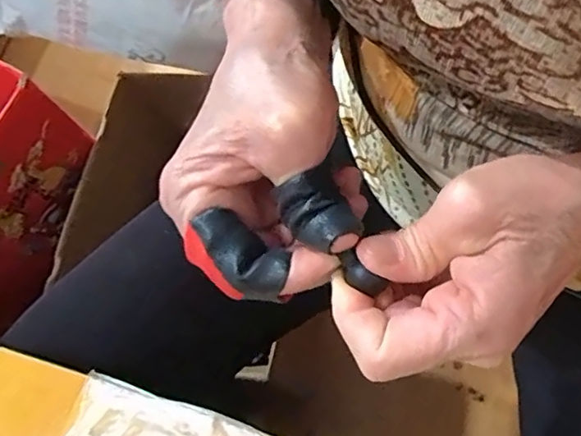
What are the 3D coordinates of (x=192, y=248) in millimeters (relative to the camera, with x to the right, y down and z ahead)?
(-34, 11, 207)

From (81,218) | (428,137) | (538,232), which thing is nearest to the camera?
(538,232)

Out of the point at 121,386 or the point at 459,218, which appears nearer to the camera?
the point at 459,218

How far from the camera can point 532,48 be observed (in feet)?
0.526

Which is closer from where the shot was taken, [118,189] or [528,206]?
[528,206]

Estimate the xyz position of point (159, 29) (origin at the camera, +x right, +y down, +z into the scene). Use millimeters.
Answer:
(-126, -189, 589)

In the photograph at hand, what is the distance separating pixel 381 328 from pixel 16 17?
492 millimetres

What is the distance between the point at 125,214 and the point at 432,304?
55.8 centimetres

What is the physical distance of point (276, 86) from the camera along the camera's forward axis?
0.654 feet

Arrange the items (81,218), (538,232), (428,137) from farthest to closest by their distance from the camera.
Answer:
(81,218) > (428,137) > (538,232)

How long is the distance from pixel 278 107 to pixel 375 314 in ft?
0.261

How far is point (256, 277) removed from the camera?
7.97 inches

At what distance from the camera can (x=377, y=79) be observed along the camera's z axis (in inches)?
10.86

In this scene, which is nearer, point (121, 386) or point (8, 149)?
point (121, 386)

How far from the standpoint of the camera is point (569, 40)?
152 millimetres

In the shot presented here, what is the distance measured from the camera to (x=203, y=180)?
20.7 centimetres

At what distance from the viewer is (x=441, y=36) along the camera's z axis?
179mm

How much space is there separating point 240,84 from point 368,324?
101 millimetres

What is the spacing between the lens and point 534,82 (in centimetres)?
16.9

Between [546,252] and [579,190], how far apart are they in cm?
2.9

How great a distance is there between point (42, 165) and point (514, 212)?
0.566 meters

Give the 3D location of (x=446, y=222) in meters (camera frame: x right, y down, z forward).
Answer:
(0.055, 0.002, 0.183)

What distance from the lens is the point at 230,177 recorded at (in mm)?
208
